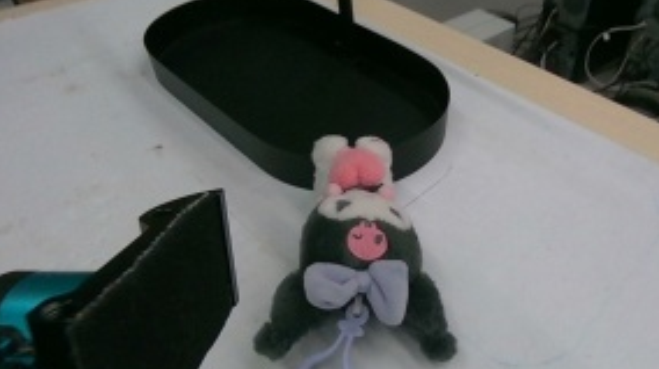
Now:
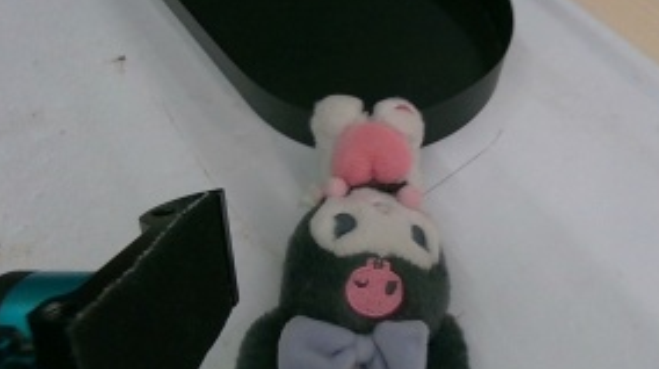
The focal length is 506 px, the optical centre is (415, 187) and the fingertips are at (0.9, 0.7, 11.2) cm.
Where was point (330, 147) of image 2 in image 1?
[327, 167]
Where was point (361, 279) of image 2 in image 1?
[357, 233]
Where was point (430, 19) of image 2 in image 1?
[390, 101]
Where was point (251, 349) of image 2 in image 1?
[283, 294]
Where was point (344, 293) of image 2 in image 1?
[346, 243]
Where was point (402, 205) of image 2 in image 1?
[382, 197]
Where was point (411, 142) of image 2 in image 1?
[384, 162]
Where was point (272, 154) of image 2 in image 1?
[280, 197]
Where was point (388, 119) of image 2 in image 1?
[366, 146]
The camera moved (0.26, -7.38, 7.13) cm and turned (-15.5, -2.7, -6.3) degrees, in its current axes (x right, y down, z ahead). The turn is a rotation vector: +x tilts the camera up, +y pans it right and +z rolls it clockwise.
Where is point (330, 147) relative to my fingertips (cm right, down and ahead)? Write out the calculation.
In image 1: (327, 167)
Lens distortion: small
With the camera's turn undone = (327, 167) rotated by (15.5, 2.7, 6.3) degrees = (358, 17)
Disparity in y = 17 - 147 = -130 px
Pixels from centre = 17 - 187 = -170 px
Depth = (focal length * move down - pixels from centre * move ahead) / disparity = (506 * (-7.38) - (-170) * 7.13) / (-130) = (-3734.28 - (-1212.1)) / (-130) = -2522.18 / (-130) = 19.4 cm
Right of the camera = (x - centre x) * depth / focal length = (330 - 415) * 19.4 / 506 = -3.3 cm
Down from the camera = (y - centre y) * depth / focal length = (147 - 187) * 19.4 / 506 = -1.5 cm
From the fingertips = (right, down, depth) - fingertips = (-3.3, -1.5, 19.4) - (0.9, 0.7, 11.2) = (-4.2, -2.2, 8.2) cm
Between the fingers? no
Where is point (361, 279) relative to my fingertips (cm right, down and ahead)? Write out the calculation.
In image 1: (357, 233)
Lens distortion: small
With the camera's turn undone = (357, 233) rotated by (15.5, 2.7, 6.3) degrees = (383, 90)
Disparity in y = 90 - 279 = -189 px
Pixels from centre = 90 - 187 = -97 px
Depth = (focal length * move down - pixels from centre * move ahead) / disparity = (506 * (-7.38) - (-97) * 7.13) / (-189) = (-3734.28 - (-691.61)) / (-189) = -3042.67 / (-189) = 16.1 cm
Right of the camera = (x - centre x) * depth / focal length = (361 - 415) * 16.1 / 506 = -1.7 cm
Down from the camera = (y - centre y) * depth / focal length = (279 - 187) * 16.1 / 506 = 2.9 cm
From the fingertips = (right, down, depth) - fingertips = (-1.7, 2.9, 16.1) - (0.9, 0.7, 11.2) = (-2.6, 2.2, 4.9) cm
Between the fingers? no
